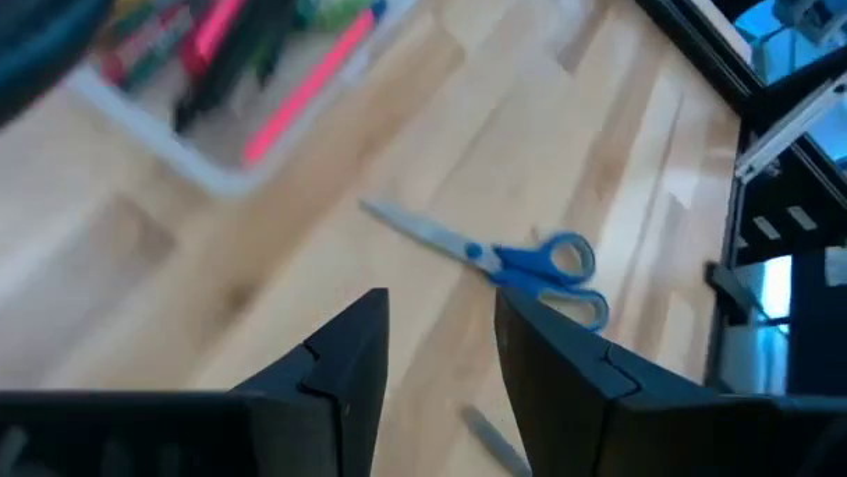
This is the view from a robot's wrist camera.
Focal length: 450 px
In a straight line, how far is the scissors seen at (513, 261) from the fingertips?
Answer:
20.3 cm
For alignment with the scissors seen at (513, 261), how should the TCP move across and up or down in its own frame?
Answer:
6.2 cm right / 6.7 cm down
